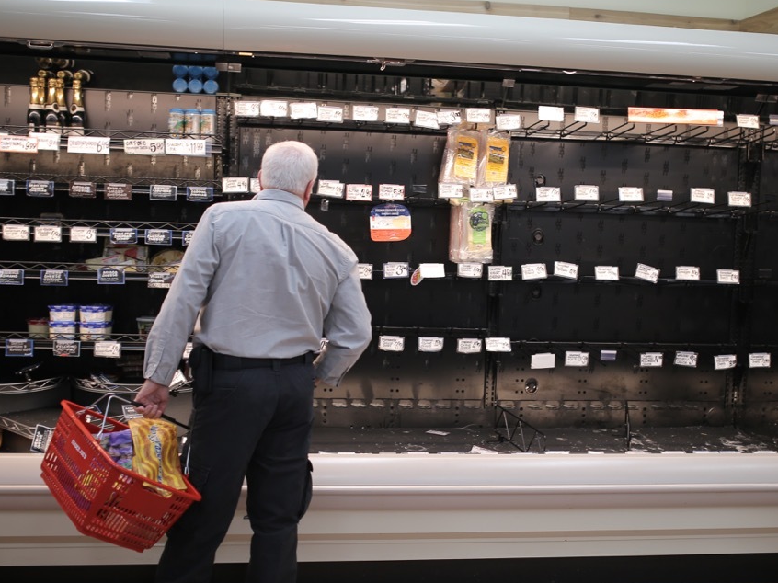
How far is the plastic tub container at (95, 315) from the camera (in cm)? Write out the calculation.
Edges: (78, 313), (112, 313)
Physical size ≈ 16.3 cm
Apparent size = 112 − 78 = 34 px
Focal length ≈ 800 px
Distance from the camera = focal length × physical size / apparent size = 800 × 16.3 / 34 = 383.5 cm
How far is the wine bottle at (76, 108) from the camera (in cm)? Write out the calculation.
Edges: (77, 71), (77, 136)
Physical size ≈ 32.6 cm
Apparent size = 136 − 71 = 65 px
Distance from the camera = focal length × physical size / apparent size = 800 × 32.6 / 65 = 401.2 cm
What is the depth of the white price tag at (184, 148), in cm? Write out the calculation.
Edges: (164, 146), (209, 148)
Physical size ≈ 21.0 cm
Apparent size = √((209 − 164)² + (148 − 146)²) = 45 px
Distance from the camera = focal length × physical size / apparent size = 800 × 21.0 / 45 = 373.3 cm
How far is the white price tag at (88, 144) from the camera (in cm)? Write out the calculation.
Edges: (67, 144), (110, 146)
Physical size ≈ 19.8 cm
Apparent size = √((110 − 67)² + (146 − 144)²) = 43 px
Distance from the camera = focal length × physical size / apparent size = 800 × 19.8 / 43 = 368.4 cm
